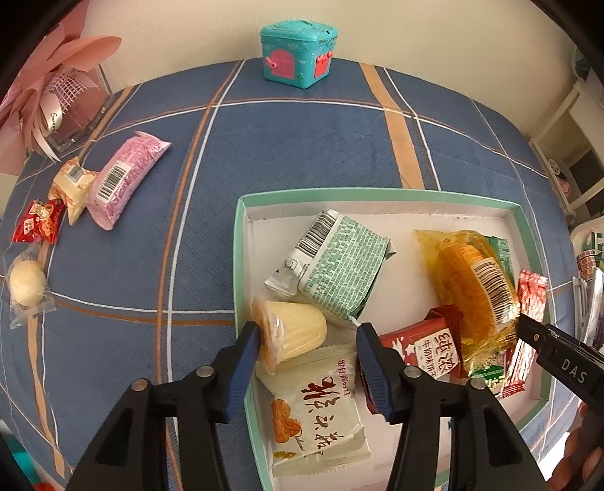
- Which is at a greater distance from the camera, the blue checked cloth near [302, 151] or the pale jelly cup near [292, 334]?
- The blue checked cloth sits farther back.
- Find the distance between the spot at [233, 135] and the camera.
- That's 19.5cm.
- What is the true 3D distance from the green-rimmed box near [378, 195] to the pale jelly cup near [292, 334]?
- About 11.3cm, straight-line.
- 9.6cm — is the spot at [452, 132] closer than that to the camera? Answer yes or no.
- No
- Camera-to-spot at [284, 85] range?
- Somewhere near 22.9cm.
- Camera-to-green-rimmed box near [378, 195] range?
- It's roughly 15.7cm from the lens.
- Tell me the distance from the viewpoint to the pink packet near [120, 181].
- Maybe 14.7cm.
